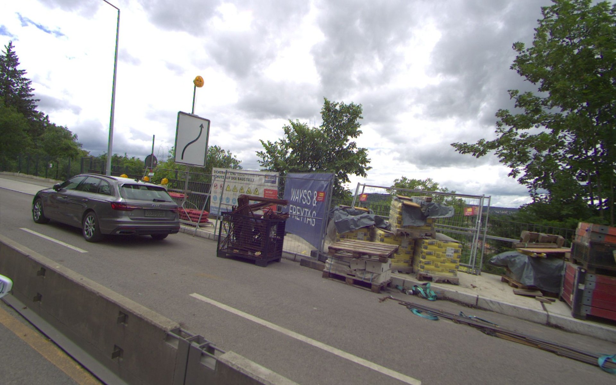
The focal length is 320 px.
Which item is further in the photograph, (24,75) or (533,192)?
(24,75)

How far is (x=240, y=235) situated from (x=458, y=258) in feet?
15.6

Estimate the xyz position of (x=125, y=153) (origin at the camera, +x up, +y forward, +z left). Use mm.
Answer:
(4483, 30893, 17892)

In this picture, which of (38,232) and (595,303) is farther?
(38,232)

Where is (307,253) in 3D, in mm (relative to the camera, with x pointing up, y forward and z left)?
(-1258, 7868, 43)

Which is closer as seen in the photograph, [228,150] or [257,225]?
[257,225]

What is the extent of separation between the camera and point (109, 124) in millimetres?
17224

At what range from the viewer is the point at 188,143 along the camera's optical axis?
10.4 m

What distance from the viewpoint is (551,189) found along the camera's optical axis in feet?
30.8

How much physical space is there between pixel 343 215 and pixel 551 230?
5482 mm

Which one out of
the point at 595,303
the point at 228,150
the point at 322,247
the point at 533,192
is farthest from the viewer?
the point at 228,150

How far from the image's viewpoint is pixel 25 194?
16.0 m

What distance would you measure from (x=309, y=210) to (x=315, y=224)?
0.65 metres

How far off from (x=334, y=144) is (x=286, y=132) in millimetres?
2079

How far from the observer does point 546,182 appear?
9434 mm

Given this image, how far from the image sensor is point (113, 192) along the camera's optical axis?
6.87 metres

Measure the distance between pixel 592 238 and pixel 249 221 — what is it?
615 cm

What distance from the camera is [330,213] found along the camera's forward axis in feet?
25.4

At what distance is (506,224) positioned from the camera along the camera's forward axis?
32.4 feet

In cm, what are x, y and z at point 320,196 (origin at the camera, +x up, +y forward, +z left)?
(11, 748, -26)

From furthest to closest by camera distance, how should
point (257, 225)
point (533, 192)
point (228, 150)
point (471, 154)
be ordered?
point (228, 150) → point (471, 154) → point (533, 192) → point (257, 225)

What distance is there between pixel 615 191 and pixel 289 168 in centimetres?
955

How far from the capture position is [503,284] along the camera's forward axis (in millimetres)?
6943
